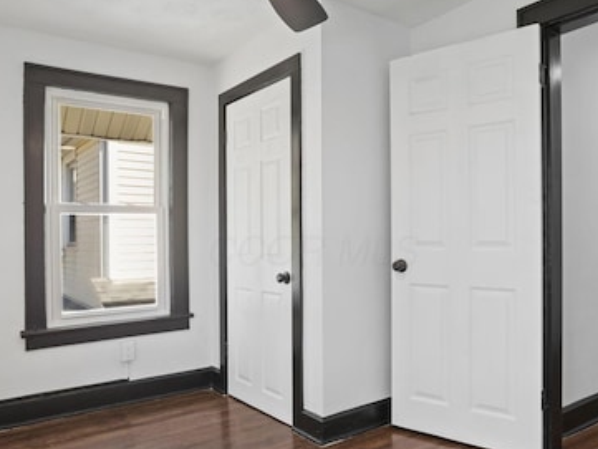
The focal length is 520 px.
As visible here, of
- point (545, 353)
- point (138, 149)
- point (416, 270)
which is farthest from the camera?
point (138, 149)

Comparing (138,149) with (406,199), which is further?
(138,149)

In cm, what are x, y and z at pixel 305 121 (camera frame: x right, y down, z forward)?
(4, -60, 310)

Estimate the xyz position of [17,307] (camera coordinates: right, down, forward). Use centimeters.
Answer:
(-177, 53, 331)

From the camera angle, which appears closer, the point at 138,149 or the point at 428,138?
the point at 428,138

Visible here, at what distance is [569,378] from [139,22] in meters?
3.35

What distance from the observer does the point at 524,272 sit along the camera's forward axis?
8.53ft

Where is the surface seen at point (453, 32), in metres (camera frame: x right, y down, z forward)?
(0.92, -1.14, 3.13)

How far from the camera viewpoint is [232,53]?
12.7ft

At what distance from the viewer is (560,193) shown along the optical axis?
106 inches

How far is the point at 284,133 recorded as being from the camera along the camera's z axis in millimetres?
3313

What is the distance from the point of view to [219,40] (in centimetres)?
363

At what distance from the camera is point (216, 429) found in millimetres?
3136

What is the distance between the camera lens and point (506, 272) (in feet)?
8.74

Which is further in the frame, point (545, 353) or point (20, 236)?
point (20, 236)

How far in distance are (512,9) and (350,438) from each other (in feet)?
8.27

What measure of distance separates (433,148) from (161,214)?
210 cm

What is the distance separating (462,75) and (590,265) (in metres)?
1.41

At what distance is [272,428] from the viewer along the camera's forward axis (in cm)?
314

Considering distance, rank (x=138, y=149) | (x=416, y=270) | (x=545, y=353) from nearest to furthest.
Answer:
(x=545, y=353) < (x=416, y=270) < (x=138, y=149)

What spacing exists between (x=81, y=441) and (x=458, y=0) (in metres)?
3.34

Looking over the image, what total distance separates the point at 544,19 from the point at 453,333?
1.70 metres

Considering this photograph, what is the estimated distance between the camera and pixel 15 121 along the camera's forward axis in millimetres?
3360
